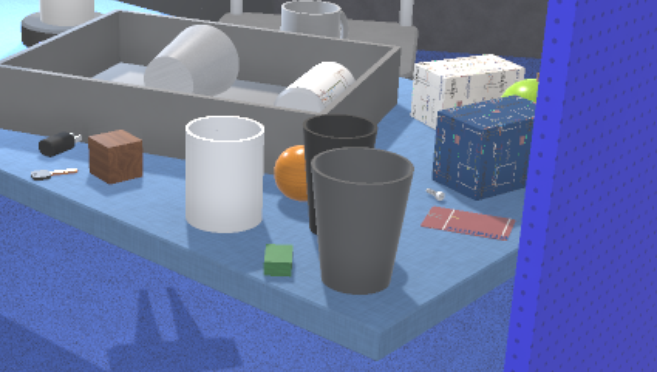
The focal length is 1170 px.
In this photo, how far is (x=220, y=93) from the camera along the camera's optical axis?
1479 mm

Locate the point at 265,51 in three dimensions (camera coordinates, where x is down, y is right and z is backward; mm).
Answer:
(-175, -83, -1535)

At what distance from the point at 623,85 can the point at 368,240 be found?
0.254 m

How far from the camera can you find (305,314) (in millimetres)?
1001

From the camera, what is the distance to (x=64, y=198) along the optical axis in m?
1.179

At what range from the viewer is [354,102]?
1.317 m

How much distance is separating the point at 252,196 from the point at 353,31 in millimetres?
1475

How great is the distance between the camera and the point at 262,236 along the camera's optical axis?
3.645 feet

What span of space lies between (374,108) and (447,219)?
27.8 cm

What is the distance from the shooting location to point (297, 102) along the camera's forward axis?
132.7cm

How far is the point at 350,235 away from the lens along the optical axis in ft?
3.219

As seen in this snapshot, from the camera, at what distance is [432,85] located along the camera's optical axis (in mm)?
1410

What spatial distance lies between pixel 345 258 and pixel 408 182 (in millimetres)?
84

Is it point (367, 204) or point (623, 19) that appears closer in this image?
point (623, 19)

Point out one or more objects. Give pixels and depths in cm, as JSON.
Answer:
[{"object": "block", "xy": [279, 260], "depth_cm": 103.5}, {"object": "mug", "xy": [224, 173], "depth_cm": 109.2}, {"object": "card", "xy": [469, 223], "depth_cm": 116.1}, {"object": "plug", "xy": [57, 144], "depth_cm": 127.5}]

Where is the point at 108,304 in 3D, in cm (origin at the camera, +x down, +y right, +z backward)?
(23.5, -43.3, -231.0)
